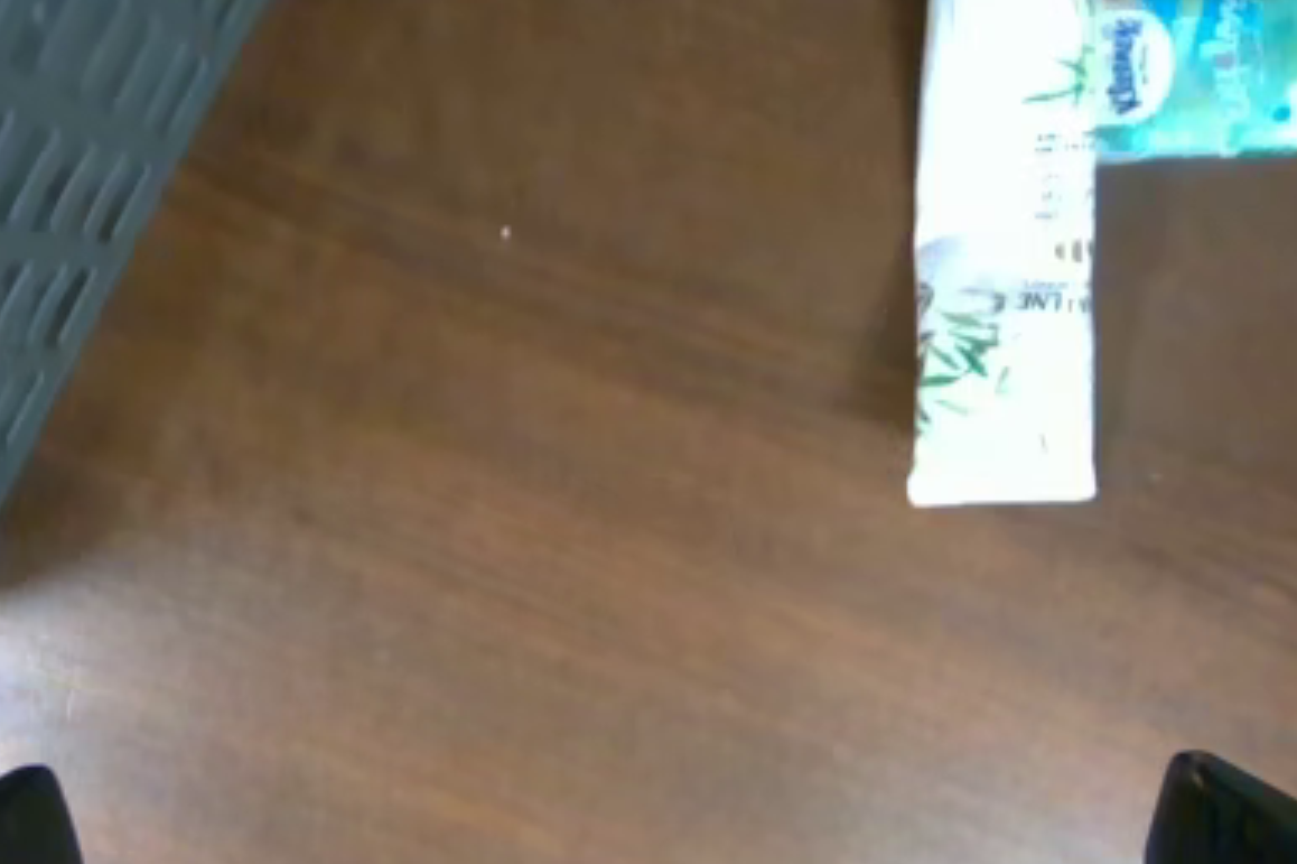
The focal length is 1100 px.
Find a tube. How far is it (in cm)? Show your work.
Pixel: (1009, 112)
Edges: (918, 168), (1093, 168)
Span in the image = 1093 − 918 = 175 px
Real span ≈ 5.2 cm
Depth = focal length × real span ÷ span in the image = 1100 × 5.2 ÷ 175 = 32.7 cm
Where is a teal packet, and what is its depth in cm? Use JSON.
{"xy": [1211, 52], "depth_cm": 34.0}
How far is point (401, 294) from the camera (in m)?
0.376
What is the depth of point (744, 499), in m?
0.379
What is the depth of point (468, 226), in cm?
37.5
